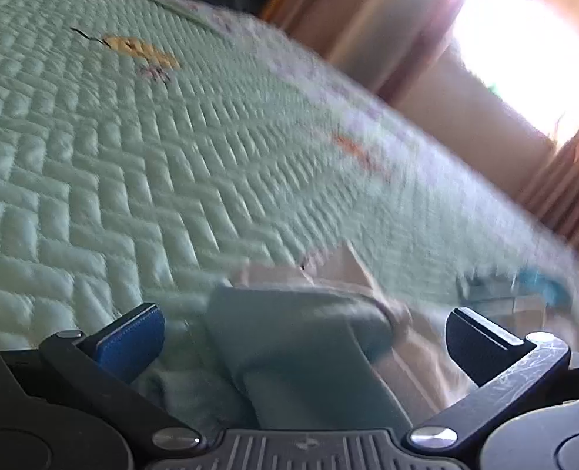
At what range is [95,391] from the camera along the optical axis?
7.3 cm

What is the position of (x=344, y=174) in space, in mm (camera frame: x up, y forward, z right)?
(63, 456, 58)

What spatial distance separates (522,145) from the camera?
216.6 cm

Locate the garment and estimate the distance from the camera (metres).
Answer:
[294,365], 0.139 metres

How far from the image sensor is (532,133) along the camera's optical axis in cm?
213.5

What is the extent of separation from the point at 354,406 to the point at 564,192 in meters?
2.46

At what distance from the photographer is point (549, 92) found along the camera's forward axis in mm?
2284

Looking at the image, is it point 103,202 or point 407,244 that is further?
point 407,244

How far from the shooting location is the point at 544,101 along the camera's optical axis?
226.9cm

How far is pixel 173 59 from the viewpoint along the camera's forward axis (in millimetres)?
445

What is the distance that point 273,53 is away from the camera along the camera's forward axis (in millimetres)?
930

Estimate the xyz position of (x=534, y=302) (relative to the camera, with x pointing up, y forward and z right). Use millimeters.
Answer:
(-70, 383, 240)

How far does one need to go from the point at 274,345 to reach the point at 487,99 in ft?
7.91

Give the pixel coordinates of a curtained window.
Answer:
(553, 6)

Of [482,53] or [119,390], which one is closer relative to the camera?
[119,390]

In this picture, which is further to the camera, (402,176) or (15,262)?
(402,176)

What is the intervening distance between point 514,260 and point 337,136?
35.9cm

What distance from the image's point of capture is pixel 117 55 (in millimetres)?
354

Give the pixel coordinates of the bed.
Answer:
(7, 124)

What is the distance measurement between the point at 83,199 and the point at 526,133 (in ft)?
8.10
